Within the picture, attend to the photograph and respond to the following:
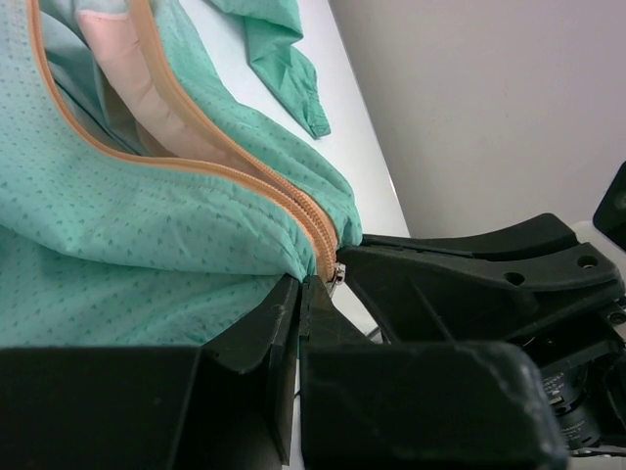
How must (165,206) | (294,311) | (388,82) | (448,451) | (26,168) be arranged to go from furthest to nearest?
1. (388,82)
2. (26,168)
3. (165,206)
4. (294,311)
5. (448,451)

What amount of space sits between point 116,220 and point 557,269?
202mm

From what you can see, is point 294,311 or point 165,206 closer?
point 294,311

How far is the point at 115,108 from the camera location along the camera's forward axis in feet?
0.90

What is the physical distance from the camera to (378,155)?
0.67 m

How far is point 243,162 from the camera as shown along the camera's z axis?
0.18 metres

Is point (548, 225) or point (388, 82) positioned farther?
point (388, 82)

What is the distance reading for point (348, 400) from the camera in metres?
0.03

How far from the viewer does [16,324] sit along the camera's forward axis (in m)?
0.18

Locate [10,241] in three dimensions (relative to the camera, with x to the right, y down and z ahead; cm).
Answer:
(-15.8, 0.1, 19.6)

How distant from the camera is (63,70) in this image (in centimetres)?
27.2

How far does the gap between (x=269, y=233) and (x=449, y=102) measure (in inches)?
25.35

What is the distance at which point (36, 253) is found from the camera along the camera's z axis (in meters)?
0.19

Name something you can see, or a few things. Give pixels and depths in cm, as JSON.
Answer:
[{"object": "metal slider", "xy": [335, 275], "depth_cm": 17.0}]

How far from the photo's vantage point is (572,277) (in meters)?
0.17

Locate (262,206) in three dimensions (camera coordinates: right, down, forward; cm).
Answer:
(-2.1, -1.4, 15.3)

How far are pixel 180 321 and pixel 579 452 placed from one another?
24.2 cm

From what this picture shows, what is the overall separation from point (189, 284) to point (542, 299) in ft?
0.52
